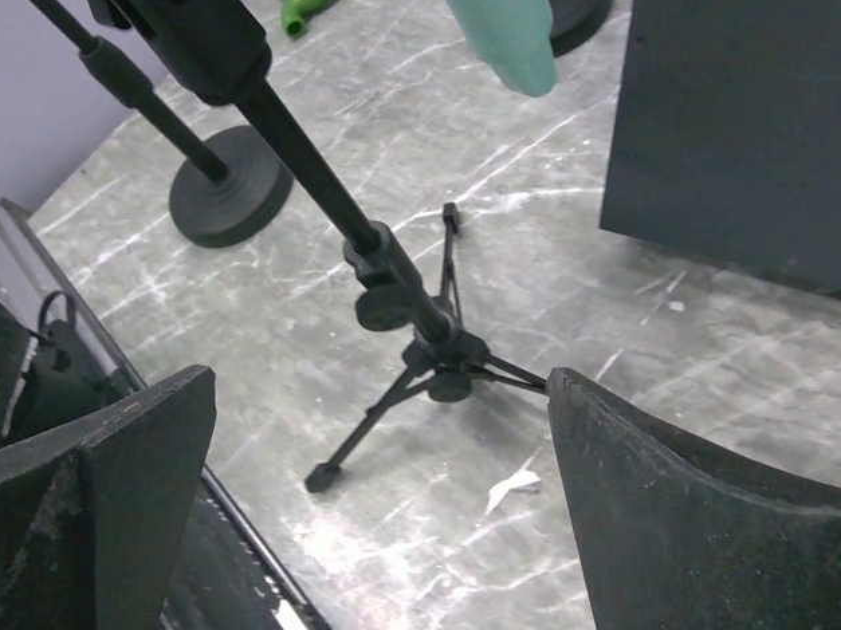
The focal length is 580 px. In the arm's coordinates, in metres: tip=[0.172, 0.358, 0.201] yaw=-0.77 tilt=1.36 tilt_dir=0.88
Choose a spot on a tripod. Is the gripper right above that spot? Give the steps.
Tripod: pixel (199, 27)
Where the gripper would land: (517, 495)
Error right in the picture ≈ -0.011 m
Error up in the picture ≈ 0.053 m
Picture right, in the arm's axes = (cos(yaw), sin(yaw)) = (cos(-0.77), sin(-0.77)) = (0.718, -0.696)
Picture up, in the arm's axes = (-sin(yaw), cos(yaw)) = (0.696, 0.718)
Move = error right × picture right + error up × picture up = -0.011 × (0.718, -0.696) + 0.053 × (0.696, 0.718) = (0.029, 0.046) m
Target = tip + move = (0.172, 0.358) + (0.029, 0.046) = (0.201, 0.404) m
Length of the move = √(0.029² + 0.046²) = 0.054 m
Lined up (within 0.02 m)? 0.054 ≥ 0.02, so no
